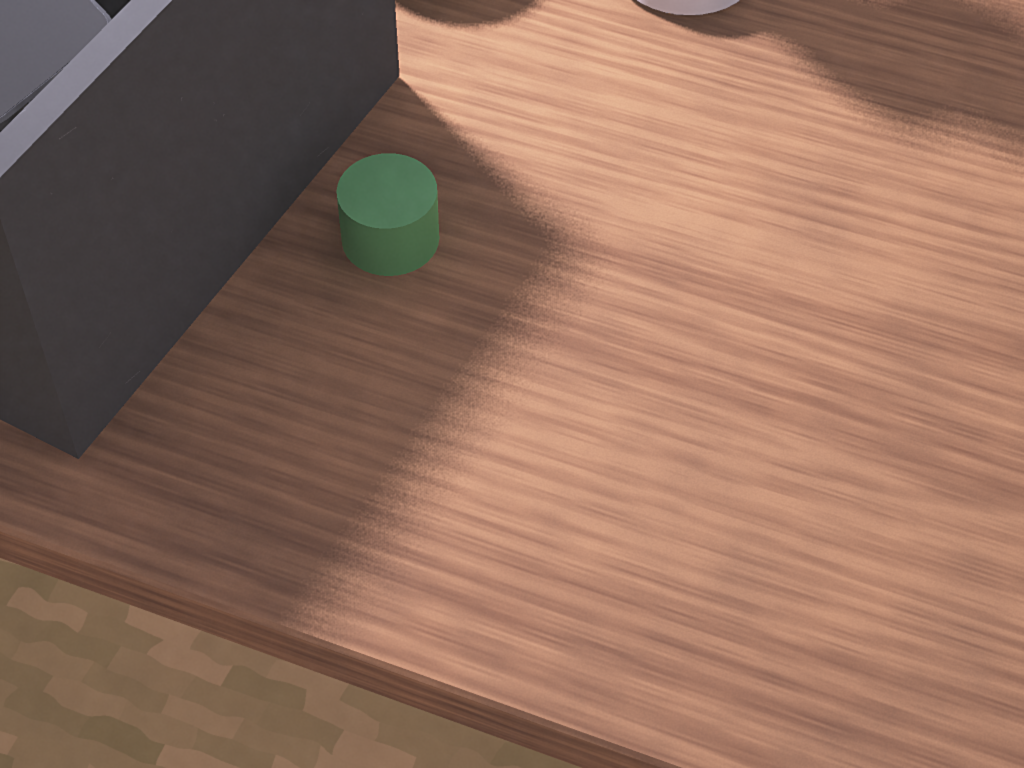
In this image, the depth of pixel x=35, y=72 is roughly 86.7 centimeters.
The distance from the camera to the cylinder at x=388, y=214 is 83.9 centimeters.
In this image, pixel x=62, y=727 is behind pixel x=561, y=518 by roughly 61.3 centimeters.
